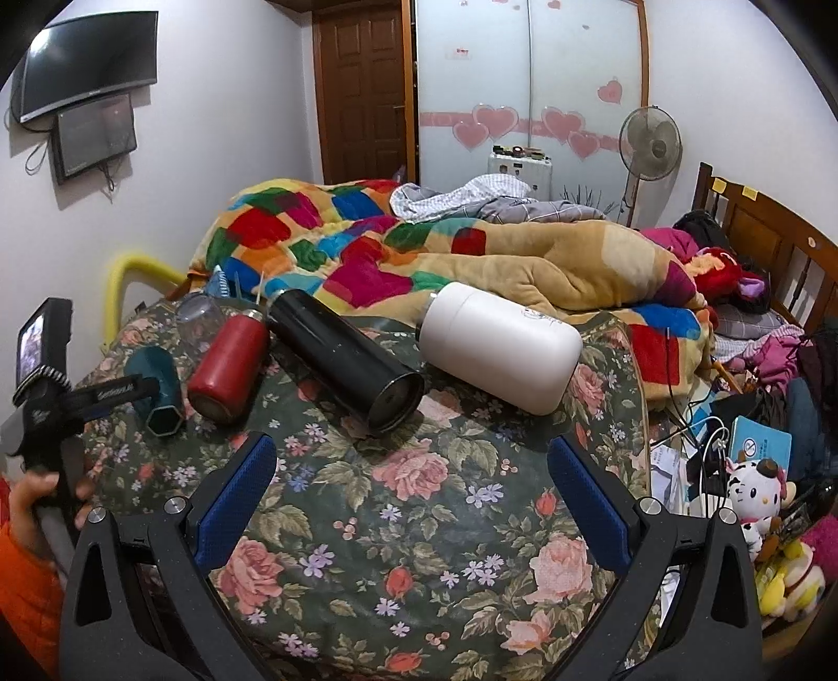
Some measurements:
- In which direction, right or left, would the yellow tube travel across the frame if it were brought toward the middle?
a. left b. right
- b
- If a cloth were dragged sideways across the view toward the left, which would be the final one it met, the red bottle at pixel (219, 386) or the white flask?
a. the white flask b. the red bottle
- b
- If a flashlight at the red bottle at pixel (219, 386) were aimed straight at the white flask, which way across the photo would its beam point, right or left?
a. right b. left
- a
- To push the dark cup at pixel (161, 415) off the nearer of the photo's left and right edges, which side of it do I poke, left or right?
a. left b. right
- b
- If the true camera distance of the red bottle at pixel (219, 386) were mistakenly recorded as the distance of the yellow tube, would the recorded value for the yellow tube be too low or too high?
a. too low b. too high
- a
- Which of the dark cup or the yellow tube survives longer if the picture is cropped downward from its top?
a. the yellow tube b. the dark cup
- b
